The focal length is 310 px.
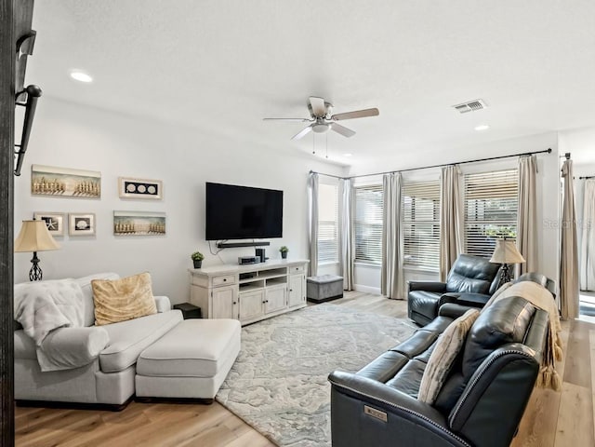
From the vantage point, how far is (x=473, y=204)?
16.7 ft

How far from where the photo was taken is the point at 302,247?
19.9ft

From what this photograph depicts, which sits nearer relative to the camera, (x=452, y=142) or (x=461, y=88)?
(x=461, y=88)

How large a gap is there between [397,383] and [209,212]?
3280mm

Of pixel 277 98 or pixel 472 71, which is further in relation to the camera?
pixel 277 98

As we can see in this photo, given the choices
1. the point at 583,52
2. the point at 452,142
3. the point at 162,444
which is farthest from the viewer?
the point at 452,142

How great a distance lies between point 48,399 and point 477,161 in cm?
588

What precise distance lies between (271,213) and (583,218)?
6.49 m

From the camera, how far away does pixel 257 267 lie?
4496 millimetres

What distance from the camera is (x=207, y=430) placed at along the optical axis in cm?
215

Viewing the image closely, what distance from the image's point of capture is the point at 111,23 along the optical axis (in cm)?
212

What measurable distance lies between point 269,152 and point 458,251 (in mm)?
3547

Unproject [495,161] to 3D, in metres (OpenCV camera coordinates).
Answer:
(3.06, -0.96, 4.86)

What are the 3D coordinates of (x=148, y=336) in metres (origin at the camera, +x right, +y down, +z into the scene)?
(-1.27, 0.96, 2.67)

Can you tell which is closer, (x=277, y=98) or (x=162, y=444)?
(x=162, y=444)

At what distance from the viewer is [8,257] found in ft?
1.45

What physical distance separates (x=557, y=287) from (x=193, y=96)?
5.39 m

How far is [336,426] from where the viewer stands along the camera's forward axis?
1635 mm

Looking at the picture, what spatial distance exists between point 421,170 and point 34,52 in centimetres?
538

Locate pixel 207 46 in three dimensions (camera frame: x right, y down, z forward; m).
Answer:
(-0.68, -1.34, 2.38)

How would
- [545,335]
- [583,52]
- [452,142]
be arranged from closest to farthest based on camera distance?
1. [545,335]
2. [583,52]
3. [452,142]

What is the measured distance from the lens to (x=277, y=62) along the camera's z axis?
2.61m

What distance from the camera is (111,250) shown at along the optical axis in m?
3.70
